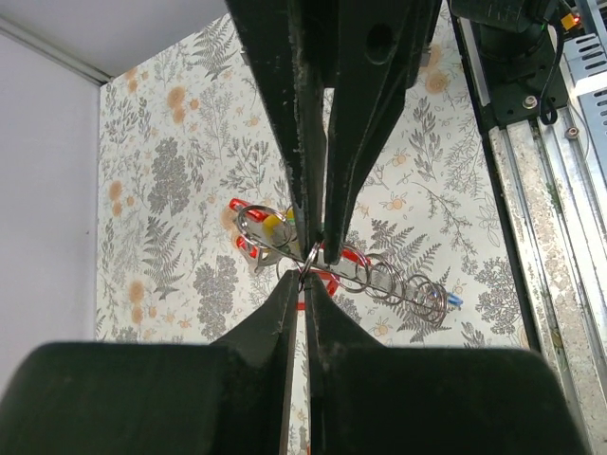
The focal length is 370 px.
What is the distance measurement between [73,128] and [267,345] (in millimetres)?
873

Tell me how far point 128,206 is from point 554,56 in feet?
2.283

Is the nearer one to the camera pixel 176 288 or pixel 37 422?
pixel 37 422

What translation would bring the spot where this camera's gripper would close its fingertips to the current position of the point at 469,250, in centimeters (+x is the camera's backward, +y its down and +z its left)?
(-26.5, 0.2, -18.9)

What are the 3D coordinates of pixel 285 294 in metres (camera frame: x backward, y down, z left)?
(-0.114, 0.019, 0.006)

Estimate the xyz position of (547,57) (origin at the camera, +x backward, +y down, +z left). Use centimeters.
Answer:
(-39.7, -19.1, -26.4)

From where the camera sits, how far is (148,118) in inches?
28.14

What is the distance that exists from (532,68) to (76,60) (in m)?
0.850

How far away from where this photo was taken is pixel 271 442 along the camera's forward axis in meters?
0.067

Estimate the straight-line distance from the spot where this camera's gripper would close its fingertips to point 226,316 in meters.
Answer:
0.436

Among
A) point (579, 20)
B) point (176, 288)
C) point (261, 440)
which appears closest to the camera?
point (261, 440)

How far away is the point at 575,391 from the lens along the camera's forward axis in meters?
0.351

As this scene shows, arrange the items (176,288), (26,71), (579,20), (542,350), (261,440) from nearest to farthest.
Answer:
(261,440)
(542,350)
(579,20)
(176,288)
(26,71)

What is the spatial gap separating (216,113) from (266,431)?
63.4 centimetres

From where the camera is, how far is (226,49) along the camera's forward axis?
0.643 meters

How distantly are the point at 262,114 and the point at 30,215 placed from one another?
1.514 ft

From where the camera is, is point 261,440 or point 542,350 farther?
point 542,350

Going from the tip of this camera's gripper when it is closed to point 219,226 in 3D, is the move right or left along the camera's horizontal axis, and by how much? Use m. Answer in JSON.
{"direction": "left", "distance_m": 0.133}

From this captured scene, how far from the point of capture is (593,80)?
1.259 ft

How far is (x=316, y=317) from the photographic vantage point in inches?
3.74

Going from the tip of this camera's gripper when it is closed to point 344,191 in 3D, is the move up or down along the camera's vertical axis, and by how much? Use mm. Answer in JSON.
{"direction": "up", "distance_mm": 32}

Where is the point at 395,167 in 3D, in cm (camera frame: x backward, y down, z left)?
(-46.9, -8.3, -11.5)

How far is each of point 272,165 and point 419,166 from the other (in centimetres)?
21.7

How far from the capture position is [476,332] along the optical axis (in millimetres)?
398

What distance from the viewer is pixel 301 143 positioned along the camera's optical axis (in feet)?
0.385

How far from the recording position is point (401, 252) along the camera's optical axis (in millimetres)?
449

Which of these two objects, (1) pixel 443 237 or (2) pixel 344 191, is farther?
(1) pixel 443 237
